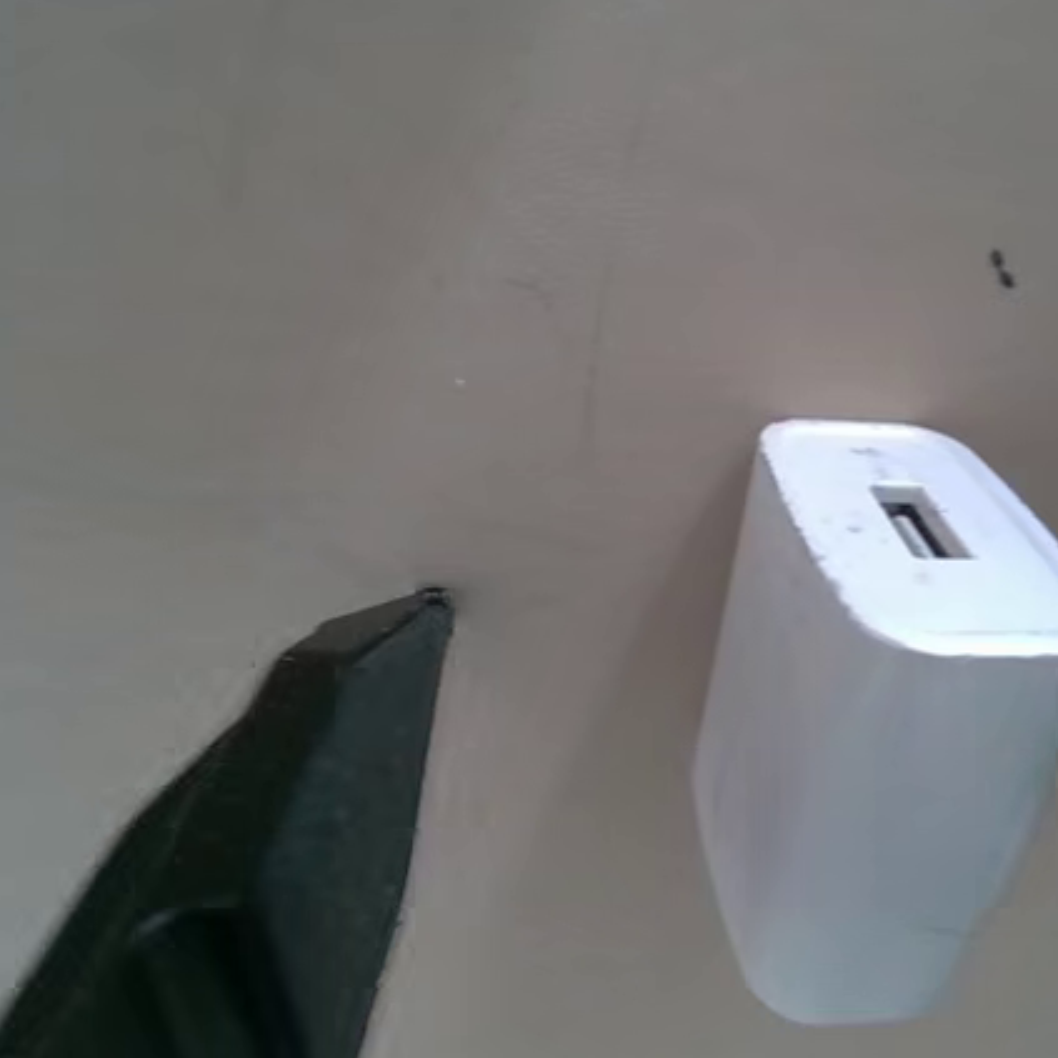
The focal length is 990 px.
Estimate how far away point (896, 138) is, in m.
0.092
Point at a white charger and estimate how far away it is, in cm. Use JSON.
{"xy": [909, 724], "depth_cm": 7.9}
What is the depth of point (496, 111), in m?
0.086
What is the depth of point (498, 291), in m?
0.095
